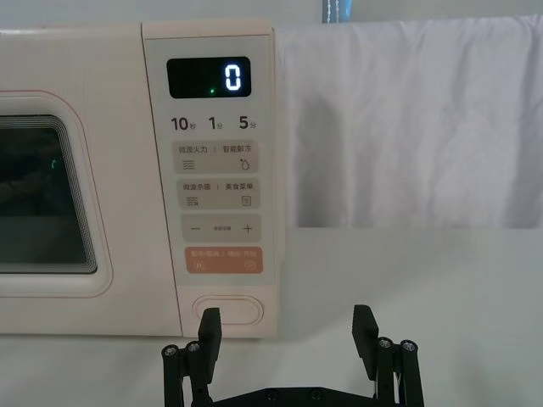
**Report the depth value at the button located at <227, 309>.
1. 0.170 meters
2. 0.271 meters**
2. 0.271 meters

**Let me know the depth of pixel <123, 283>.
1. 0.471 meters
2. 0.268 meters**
2. 0.268 meters

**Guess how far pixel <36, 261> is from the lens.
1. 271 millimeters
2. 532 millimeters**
1. 271 millimeters

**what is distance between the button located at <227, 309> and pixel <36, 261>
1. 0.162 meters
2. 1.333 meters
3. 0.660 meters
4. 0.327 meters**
1. 0.162 meters

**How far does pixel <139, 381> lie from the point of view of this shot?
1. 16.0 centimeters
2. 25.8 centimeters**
2. 25.8 centimeters

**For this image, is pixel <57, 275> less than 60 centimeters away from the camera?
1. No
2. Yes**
2. Yes

